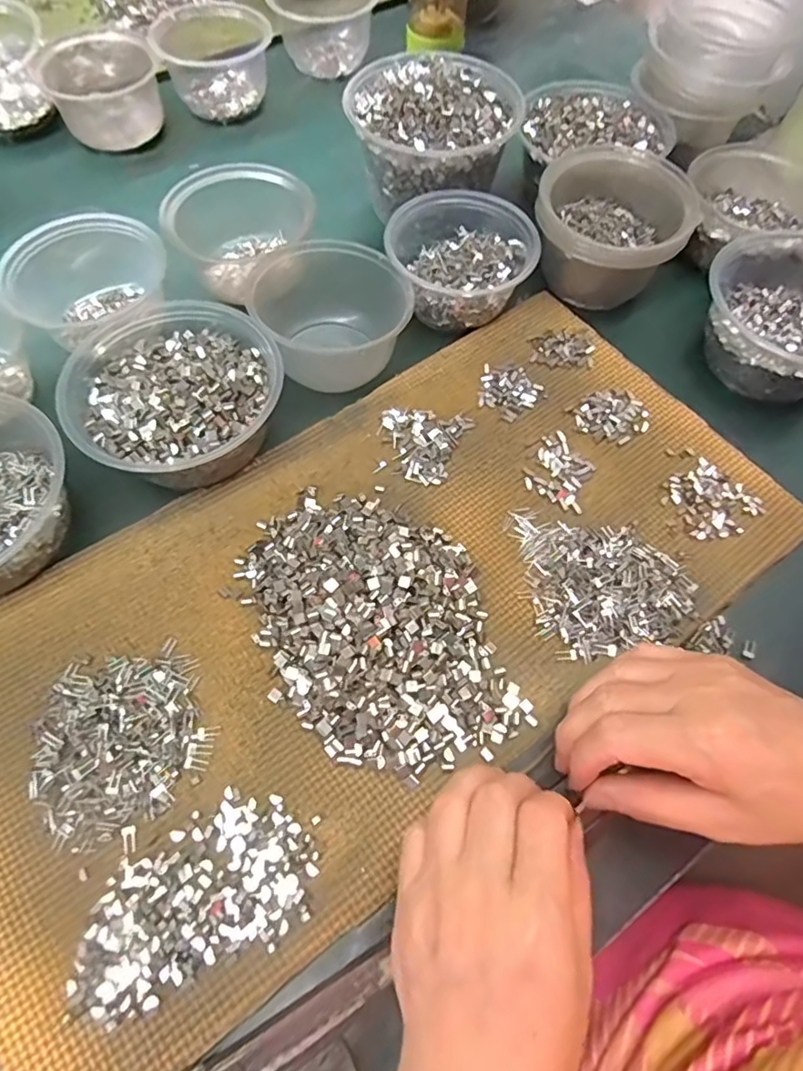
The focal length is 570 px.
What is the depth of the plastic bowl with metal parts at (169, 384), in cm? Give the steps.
Opposite edges: (55, 390), (283, 390)
Actual span: about 15.5 cm
Span in the image = 283 - 55 = 228 px
Distance = focal length * actual span / span in the image = 570 * 15.5 / 228 = 38.8 cm
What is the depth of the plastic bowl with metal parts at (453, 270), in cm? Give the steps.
Opposite edges: (385, 251), (541, 251)
Actual span: about 12.5 cm
Span in the image = 541 - 385 = 156 px
Distance = focal length * actual span / span in the image = 570 * 12.5 / 156 = 45.7 cm
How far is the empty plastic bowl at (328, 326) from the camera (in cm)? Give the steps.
Opposite edges: (246, 306), (413, 306)
Actual span: about 12.7 cm
Span in the image = 413 - 246 = 167 px
Distance = focal length * actual span / span in the image = 570 * 12.7 / 167 = 43.3 cm
